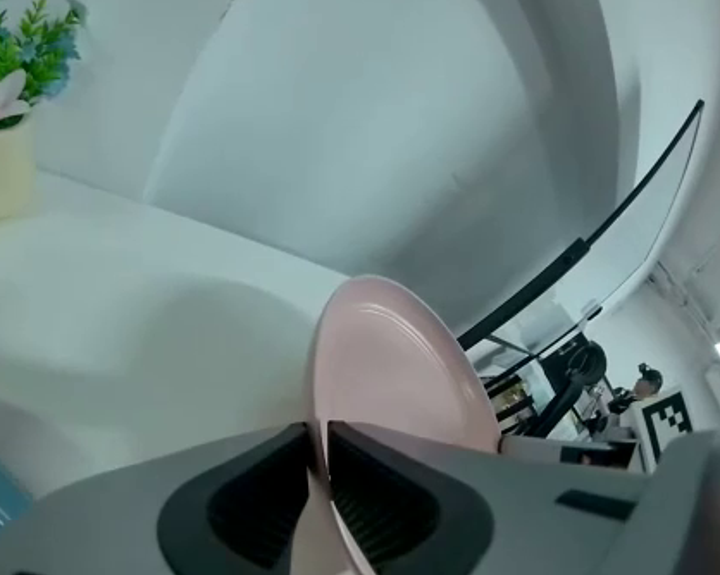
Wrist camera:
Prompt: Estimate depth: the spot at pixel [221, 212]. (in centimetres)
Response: Estimated at 45.4 cm.

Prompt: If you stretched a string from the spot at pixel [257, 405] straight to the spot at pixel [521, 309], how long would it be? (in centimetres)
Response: Roughly 61.3 cm in a straight line.

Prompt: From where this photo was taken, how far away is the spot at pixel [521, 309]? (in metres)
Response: Approximately 0.586 m.

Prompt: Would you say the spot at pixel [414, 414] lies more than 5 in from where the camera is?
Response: Yep

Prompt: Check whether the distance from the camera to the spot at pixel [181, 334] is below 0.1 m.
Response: Nope

